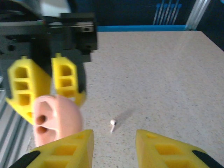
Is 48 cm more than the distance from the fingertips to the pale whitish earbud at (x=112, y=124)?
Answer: Yes.
